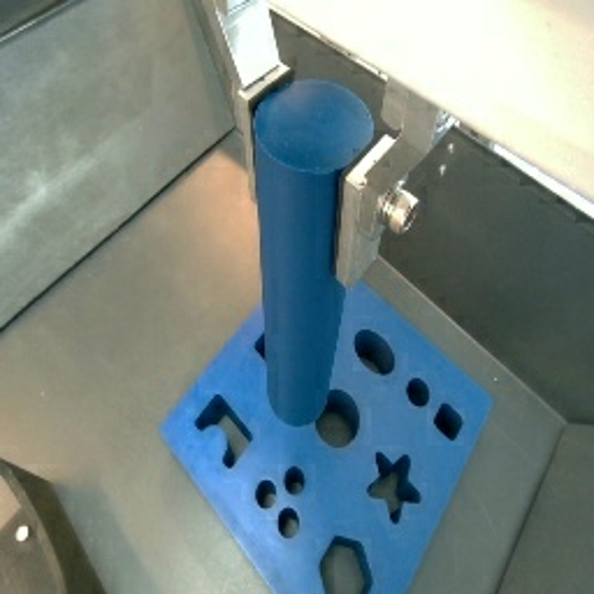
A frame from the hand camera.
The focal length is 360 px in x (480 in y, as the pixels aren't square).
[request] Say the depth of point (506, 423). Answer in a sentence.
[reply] From where the picture was taken, point (506, 423) is about 38.4 cm away.
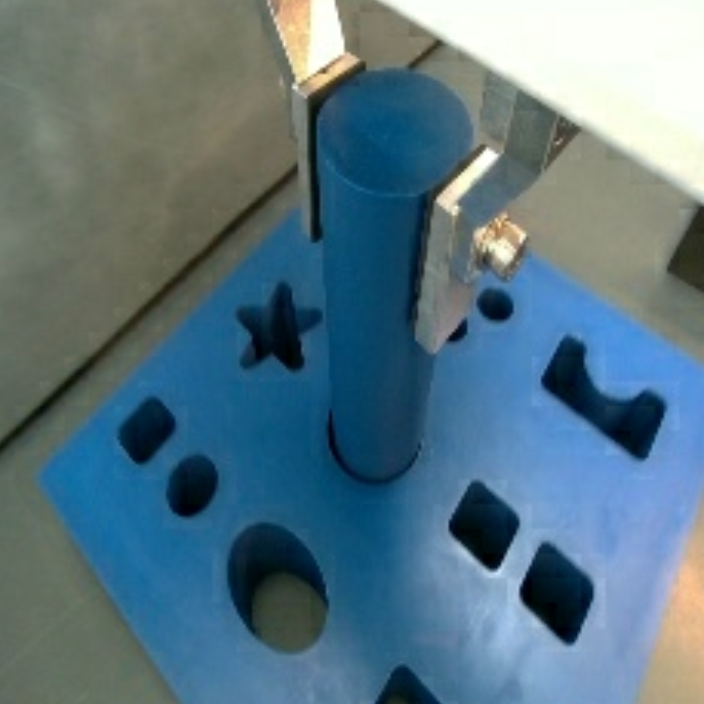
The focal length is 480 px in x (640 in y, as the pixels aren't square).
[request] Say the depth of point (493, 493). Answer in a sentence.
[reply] From where the picture was taken, point (493, 493) is about 20.2 cm away.
